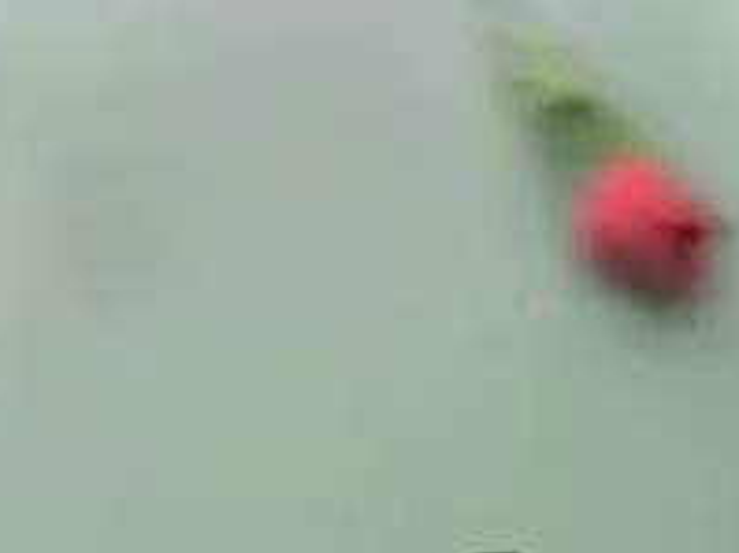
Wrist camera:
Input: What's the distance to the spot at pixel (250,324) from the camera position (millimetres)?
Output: Around 362mm.
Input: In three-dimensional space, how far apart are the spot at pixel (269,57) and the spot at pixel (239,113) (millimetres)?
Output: Somewhere around 32mm.
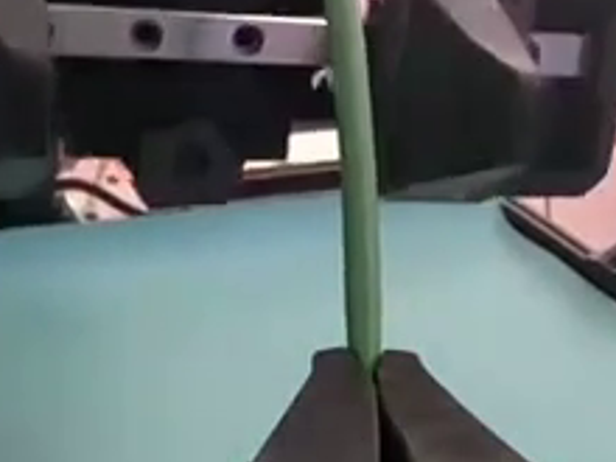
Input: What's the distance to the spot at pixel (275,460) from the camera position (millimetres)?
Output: Around 75mm.
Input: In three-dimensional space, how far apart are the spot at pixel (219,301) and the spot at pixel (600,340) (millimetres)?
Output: Somewhere around 244mm.
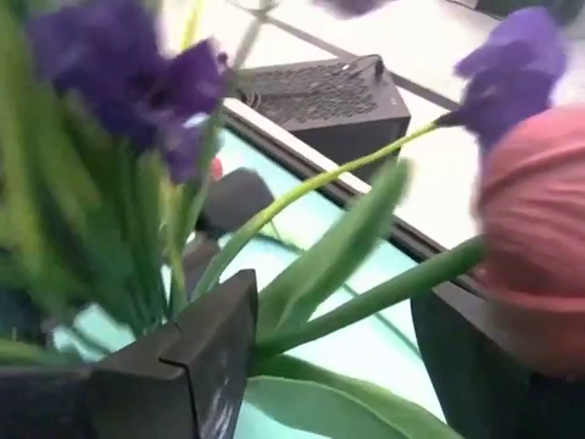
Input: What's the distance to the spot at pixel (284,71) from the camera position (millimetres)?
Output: Around 960mm.
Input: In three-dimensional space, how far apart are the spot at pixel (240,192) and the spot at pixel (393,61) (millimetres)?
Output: Somewhere around 1909mm.
